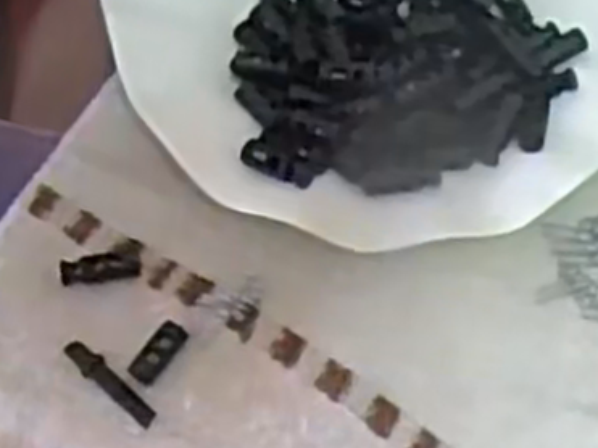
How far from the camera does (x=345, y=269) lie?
399 mm

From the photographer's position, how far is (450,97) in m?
0.400

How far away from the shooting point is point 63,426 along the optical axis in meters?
0.376

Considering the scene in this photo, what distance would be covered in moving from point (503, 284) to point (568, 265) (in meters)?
0.023

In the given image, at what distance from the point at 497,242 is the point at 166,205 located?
0.359 feet

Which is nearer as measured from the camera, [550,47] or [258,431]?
[258,431]

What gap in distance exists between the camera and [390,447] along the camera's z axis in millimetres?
374

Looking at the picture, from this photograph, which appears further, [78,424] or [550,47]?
[550,47]

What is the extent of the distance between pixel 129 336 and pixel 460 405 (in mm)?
104

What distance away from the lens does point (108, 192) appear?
16.15 inches

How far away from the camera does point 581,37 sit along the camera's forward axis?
0.418 m

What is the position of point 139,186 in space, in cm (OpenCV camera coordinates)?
(-5.2, -1.3, 40.9)

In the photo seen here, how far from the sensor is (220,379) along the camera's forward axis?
0.382 m

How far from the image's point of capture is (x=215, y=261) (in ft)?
1.312

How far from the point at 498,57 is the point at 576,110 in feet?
0.105

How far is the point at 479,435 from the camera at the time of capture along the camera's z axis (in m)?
0.377

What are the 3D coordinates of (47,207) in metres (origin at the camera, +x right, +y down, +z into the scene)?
(-0.082, -0.006, 0.409)

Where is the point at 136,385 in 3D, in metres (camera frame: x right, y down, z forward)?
(-0.049, 0.049, 0.379)

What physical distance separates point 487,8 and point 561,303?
110 mm

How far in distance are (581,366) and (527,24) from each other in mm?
122
